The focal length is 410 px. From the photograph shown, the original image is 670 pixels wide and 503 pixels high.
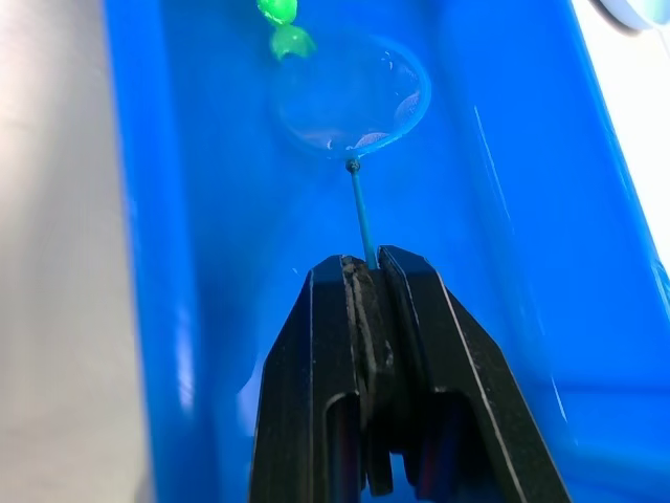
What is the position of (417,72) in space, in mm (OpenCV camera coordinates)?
(34, -74, 172)

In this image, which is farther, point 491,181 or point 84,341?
point 491,181

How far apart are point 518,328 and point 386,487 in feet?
0.493

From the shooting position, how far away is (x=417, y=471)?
0.063 m

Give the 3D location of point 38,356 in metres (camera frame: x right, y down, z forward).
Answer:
(-0.090, 0.033, 0.122)

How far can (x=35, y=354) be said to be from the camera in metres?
0.122

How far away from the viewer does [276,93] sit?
17.1cm

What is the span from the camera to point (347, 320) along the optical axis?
0.211 feet

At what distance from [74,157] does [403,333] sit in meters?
0.133

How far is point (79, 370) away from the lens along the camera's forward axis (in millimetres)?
125

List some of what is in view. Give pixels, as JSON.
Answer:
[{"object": "net", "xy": [352, 94]}]

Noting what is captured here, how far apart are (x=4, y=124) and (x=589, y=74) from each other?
21.8cm

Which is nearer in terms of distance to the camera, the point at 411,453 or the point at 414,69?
the point at 411,453

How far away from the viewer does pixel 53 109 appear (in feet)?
0.464

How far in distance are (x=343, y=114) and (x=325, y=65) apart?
28 millimetres

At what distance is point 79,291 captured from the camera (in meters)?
0.130

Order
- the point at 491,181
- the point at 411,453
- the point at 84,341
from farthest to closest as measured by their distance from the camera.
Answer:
the point at 491,181 > the point at 84,341 > the point at 411,453

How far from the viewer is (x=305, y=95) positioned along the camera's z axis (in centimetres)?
17.1
